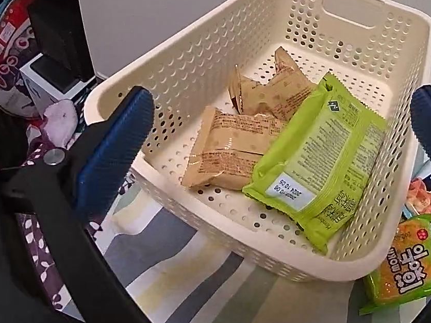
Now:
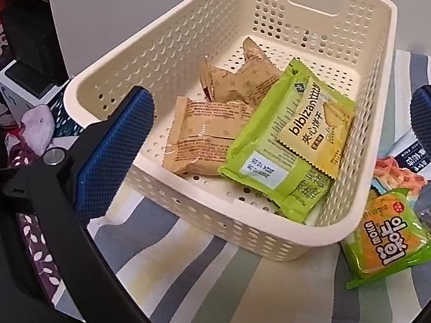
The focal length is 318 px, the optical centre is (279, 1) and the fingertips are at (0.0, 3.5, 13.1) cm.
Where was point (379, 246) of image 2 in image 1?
[398, 274]
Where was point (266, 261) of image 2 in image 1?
[282, 281]
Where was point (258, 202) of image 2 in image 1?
[280, 220]
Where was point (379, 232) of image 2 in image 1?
[399, 260]
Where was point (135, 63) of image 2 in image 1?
[162, 71]
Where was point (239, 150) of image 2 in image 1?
[267, 170]
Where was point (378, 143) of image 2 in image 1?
[411, 170]
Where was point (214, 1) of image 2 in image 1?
[247, 8]
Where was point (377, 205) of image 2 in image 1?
[400, 231]
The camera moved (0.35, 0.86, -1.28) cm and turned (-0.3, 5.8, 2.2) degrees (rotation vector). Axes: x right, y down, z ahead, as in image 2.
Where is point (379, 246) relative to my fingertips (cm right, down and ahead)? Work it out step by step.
Match in image 1: (398, 274)
Lens distortion: too large to triangulate
Depth: about 16.6 cm
Right of the camera: about 7.1 cm
Down from the camera: about 17.4 cm
Offset = (right, down, depth) - fingertips = (7.1, 17.4, 16.6) - (0.0, 3.5, 13.1) = (7.1, 13.9, 3.5) cm
Between the fingers? no
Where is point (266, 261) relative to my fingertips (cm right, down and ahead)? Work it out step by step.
Match in image 1: (282, 281)
Lens distortion: too large to triangulate
Depth: about 17.2 cm
Right of the camera: about -0.9 cm
Down from the camera: about 18.9 cm
Offset = (right, down, depth) - fingertips = (-0.9, 18.9, 17.2) - (0.0, 3.5, 13.1) = (-0.9, 15.4, 4.1) cm
Between the fingers? no
